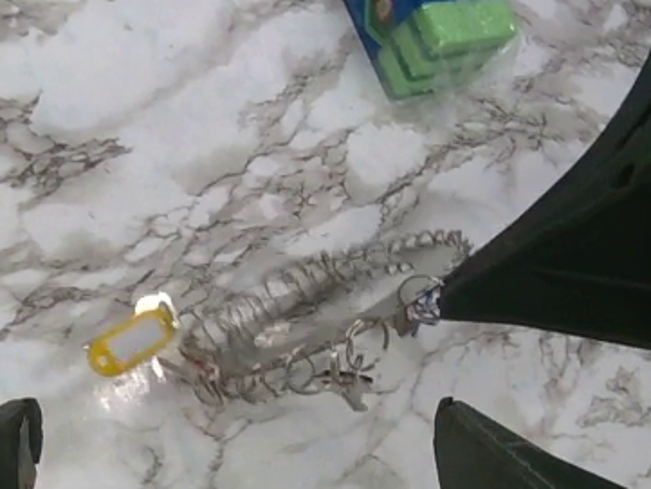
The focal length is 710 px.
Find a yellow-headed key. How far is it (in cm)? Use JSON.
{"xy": [137, 338], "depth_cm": 37.7}
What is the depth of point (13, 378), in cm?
35.0
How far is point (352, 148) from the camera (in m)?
0.464
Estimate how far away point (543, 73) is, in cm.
55.3
